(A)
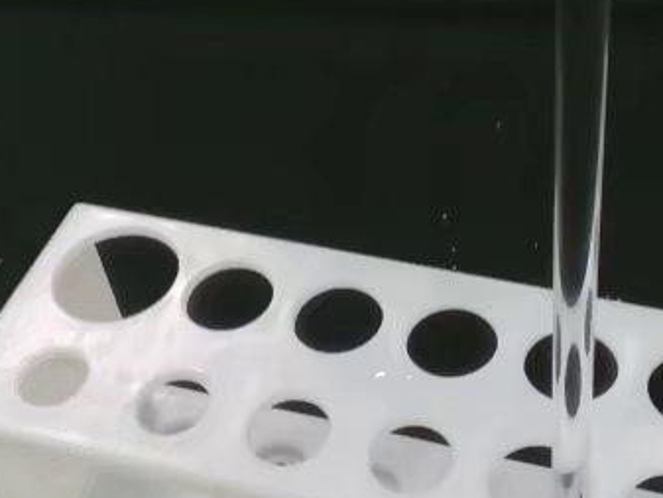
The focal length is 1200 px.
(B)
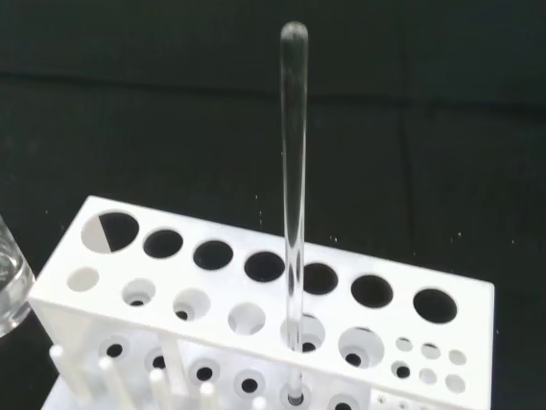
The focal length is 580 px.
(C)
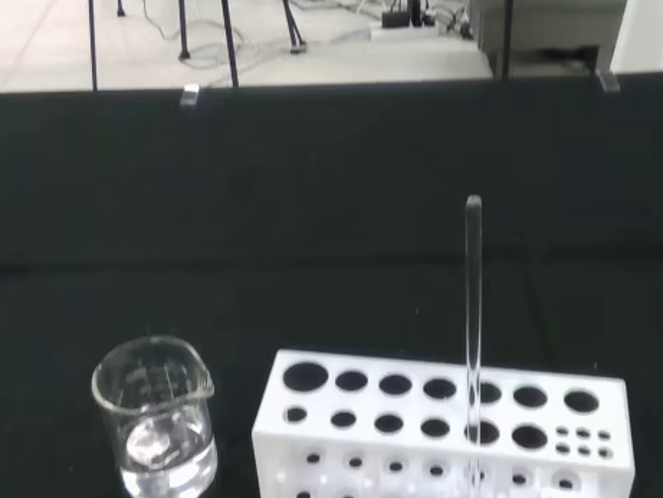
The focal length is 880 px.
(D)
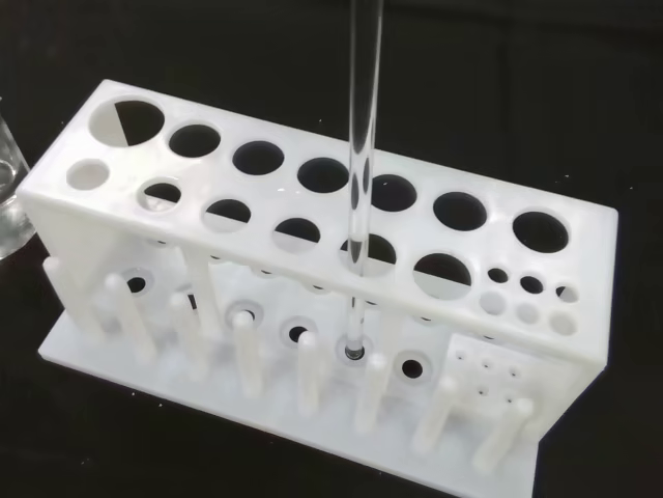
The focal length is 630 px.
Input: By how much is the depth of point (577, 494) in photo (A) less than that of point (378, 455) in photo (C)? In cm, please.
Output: 27.3cm.
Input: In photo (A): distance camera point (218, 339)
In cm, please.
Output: 29.1cm.
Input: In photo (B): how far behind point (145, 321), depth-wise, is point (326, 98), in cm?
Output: 24.3cm.
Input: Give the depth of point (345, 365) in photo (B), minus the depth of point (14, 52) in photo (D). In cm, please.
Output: -15.7cm.
